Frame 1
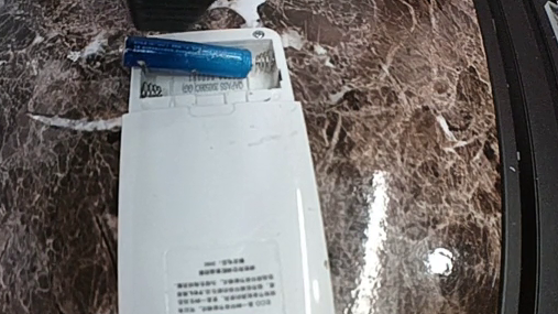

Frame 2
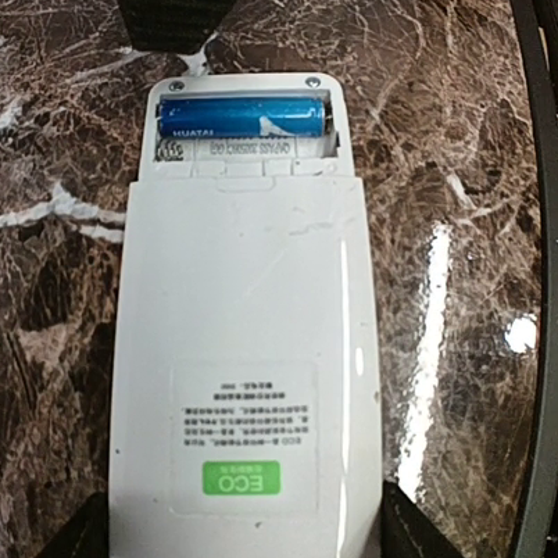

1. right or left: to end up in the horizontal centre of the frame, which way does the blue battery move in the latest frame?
Right.
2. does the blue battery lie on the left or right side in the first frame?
Left.
